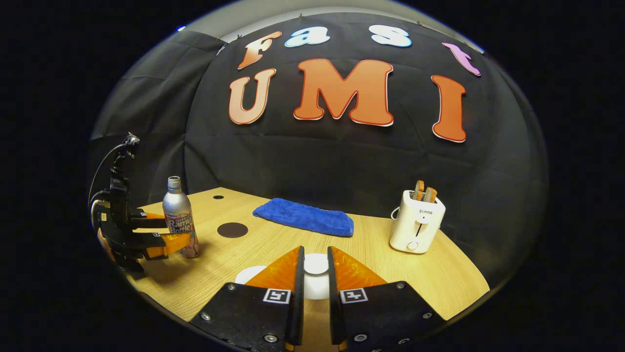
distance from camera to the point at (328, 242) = 16.2 inches
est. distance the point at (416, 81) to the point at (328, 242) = 26.9 inches
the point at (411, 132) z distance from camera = 17.1 inches
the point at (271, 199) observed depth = 28.1 inches
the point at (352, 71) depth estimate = 17.5 inches
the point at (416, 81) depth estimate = 14.1 inches
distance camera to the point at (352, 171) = 22.0 inches
